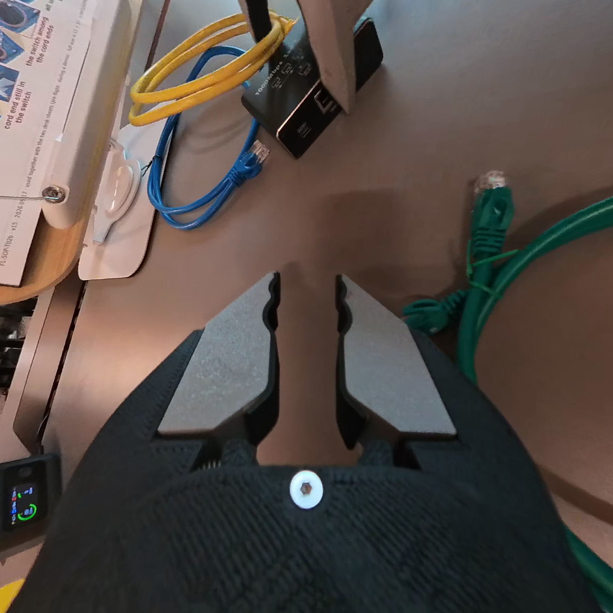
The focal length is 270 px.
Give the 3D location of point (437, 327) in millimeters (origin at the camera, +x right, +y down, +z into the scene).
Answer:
(59, 9, 121)

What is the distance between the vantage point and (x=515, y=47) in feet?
0.438

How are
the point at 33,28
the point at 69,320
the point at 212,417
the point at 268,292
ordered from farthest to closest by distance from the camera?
the point at 69,320 > the point at 33,28 > the point at 268,292 > the point at 212,417

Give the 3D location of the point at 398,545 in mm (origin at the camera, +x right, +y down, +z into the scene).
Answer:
(15, 38, 44)

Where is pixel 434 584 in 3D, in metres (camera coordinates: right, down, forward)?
(0.019, 0.041, 0.041)

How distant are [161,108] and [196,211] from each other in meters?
0.084

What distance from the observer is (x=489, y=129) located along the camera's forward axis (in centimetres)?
13.3

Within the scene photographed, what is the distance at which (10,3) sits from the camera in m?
0.197

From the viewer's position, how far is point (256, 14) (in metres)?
0.181

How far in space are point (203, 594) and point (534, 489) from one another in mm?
62

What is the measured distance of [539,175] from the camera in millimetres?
119

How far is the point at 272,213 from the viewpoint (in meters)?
0.203

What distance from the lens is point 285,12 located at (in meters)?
0.242

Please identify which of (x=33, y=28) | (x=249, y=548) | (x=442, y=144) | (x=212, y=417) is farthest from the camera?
(x=33, y=28)

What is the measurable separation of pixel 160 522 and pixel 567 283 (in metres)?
0.150

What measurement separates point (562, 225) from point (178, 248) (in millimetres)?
273

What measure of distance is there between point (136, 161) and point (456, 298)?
389mm

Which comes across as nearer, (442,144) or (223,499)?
(223,499)

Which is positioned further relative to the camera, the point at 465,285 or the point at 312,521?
the point at 465,285

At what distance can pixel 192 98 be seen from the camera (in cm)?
18.0

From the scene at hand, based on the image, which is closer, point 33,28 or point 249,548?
point 249,548

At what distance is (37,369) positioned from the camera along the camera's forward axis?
1.278 ft

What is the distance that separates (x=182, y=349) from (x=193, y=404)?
0.023m
